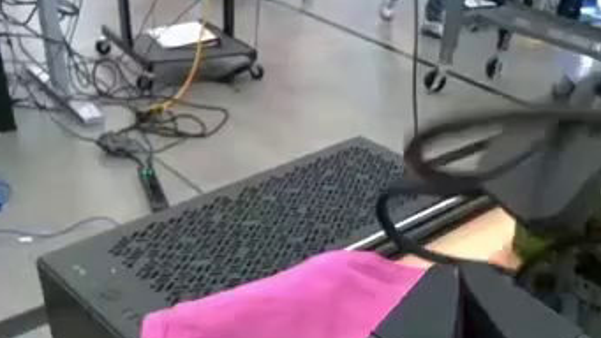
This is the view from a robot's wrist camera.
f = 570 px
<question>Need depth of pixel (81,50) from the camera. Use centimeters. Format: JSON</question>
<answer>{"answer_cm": 305.9}</answer>
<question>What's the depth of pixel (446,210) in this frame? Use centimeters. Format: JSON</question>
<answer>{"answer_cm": 60.3}</answer>
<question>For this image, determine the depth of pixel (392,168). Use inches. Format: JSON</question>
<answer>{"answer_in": 40.4}</answer>
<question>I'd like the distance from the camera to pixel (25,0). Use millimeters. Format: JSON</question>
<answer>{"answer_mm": 2777}</answer>
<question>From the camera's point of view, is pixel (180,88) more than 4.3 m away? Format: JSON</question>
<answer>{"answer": false}</answer>
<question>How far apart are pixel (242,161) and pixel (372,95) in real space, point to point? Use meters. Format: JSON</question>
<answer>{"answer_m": 0.983}</answer>
